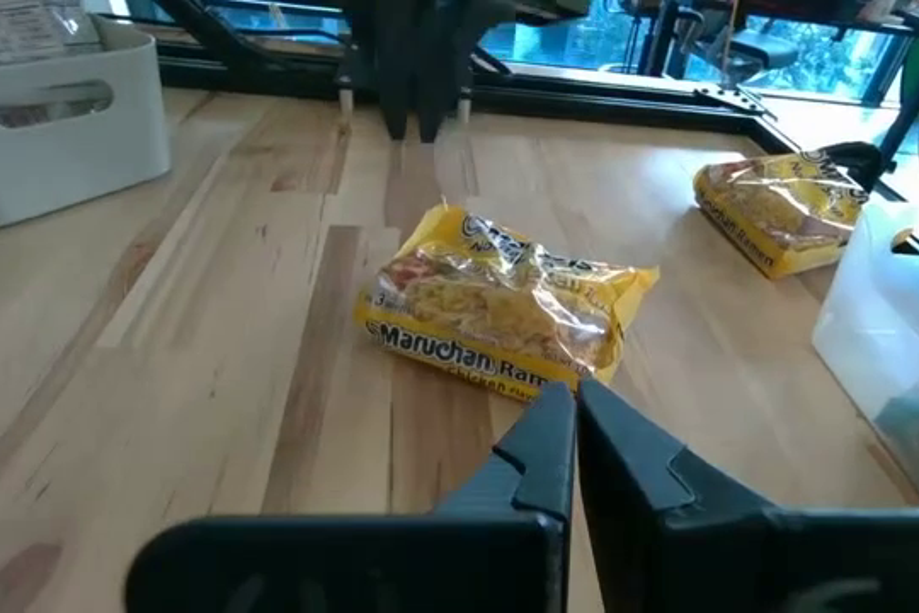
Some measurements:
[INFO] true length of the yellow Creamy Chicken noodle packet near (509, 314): 0.116 m
